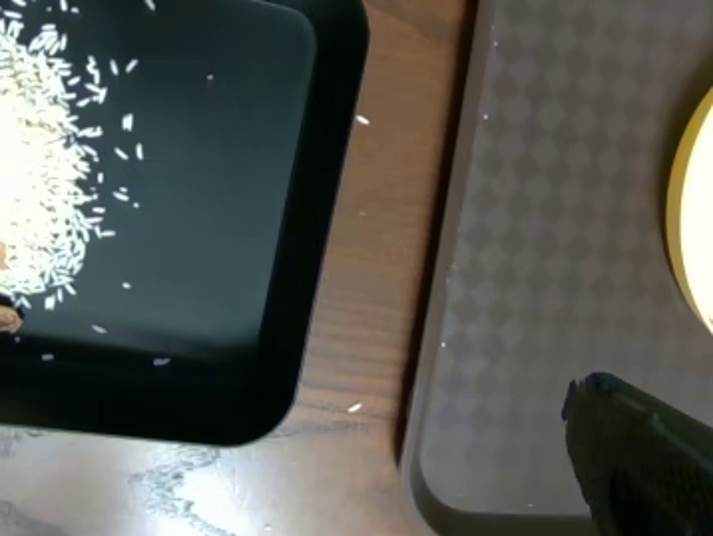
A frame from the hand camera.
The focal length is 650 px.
The black tray near column 245, row 44 should sit in the middle of the final image. Adding canvas is not allowed, only trimming: which side, right or left?
Answer: Right.
Which half of the photo, left or right, would you crop off to get rid of the part of the black tray near column 245, row 44?
Answer: Left.
